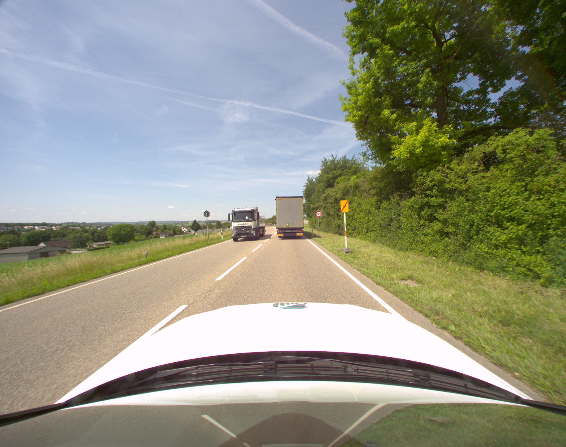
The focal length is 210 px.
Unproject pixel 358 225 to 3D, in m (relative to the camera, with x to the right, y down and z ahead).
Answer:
(5.50, 0.27, 16.31)

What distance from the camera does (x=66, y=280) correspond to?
21.9 feet

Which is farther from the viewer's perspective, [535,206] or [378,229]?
[378,229]

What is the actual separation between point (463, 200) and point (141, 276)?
10956 mm

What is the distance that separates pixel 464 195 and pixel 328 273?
4.99 m

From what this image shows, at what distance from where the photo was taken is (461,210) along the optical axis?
684 cm

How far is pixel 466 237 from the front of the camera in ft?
21.7

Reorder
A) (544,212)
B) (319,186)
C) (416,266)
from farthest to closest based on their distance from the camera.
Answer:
(319,186)
(416,266)
(544,212)

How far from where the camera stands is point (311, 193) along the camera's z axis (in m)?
50.2

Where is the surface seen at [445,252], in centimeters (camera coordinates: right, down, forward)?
(554, 105, 741)

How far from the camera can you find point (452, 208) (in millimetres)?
7319

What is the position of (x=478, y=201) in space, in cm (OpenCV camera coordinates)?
(573, -62, 633)

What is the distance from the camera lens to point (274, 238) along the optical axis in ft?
69.0

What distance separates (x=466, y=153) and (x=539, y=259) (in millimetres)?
4084

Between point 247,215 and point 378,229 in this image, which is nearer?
point 378,229

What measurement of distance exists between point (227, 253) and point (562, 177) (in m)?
11.8

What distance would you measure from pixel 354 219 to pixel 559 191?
12552mm

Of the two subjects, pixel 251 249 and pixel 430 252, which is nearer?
pixel 430 252

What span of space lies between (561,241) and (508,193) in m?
1.54

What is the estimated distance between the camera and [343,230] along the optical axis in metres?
20.5

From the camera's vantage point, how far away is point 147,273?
746cm

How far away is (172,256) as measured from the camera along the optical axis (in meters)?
11.7

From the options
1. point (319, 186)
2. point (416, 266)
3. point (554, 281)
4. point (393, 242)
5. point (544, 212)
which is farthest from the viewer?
point (319, 186)
